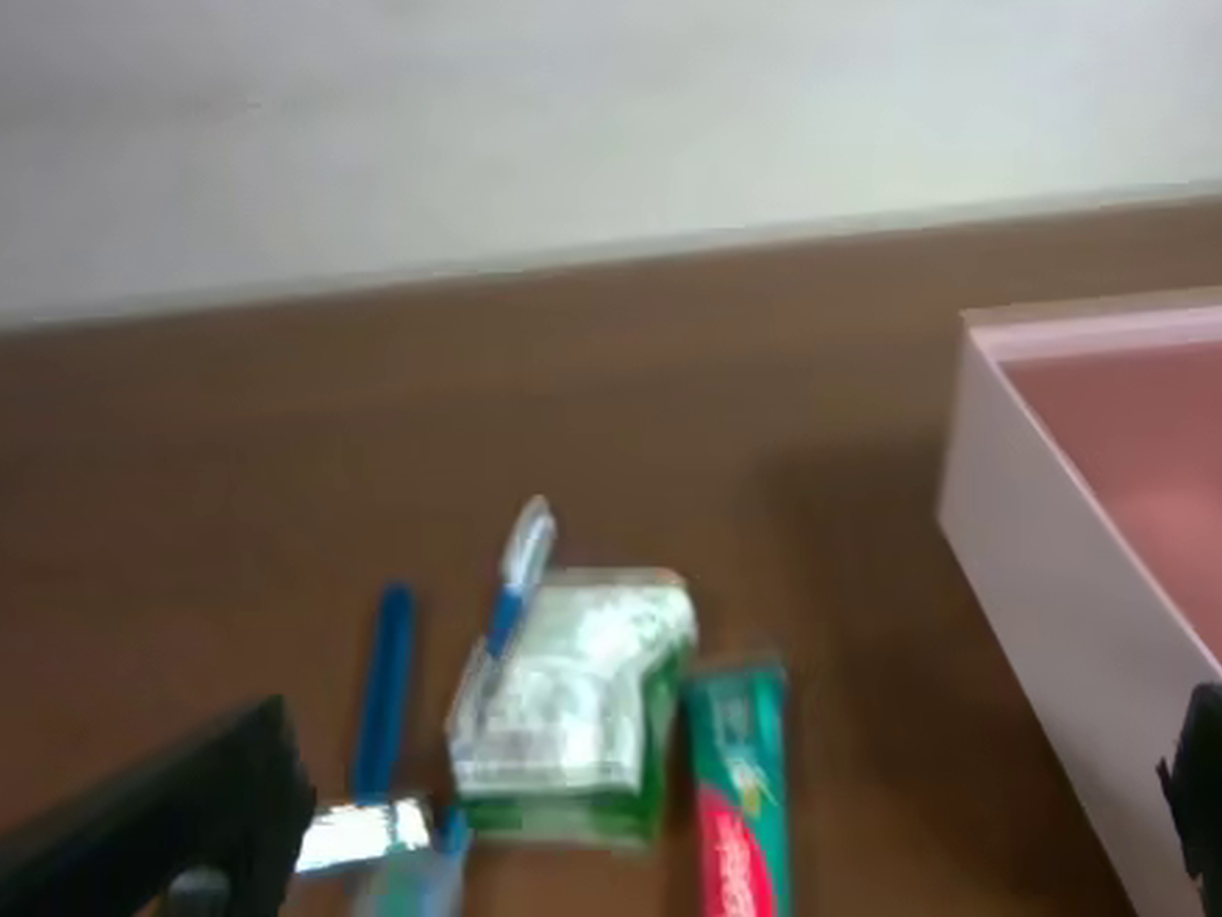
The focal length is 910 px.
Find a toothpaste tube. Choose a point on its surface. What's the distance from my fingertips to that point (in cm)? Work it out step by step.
Where the fingertips would meet: pixel (737, 737), depth ≈ 9.5 cm
Toothpaste tube: pixel (734, 698), depth ≈ 28.7 cm
Forward = object depth - fingertip depth = 28.7 - 9.5 = 19.2 cm
Right of the fingertips ≈ -0.3 cm
Down from the fingertips ≈ 5.6 cm
Total distance = √(forward² + right² + down²) = √(19.2² + (-0.3)² + 5.6²) = 20.0 cm
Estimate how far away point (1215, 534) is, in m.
0.366
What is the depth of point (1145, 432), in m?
0.361
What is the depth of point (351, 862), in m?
0.249
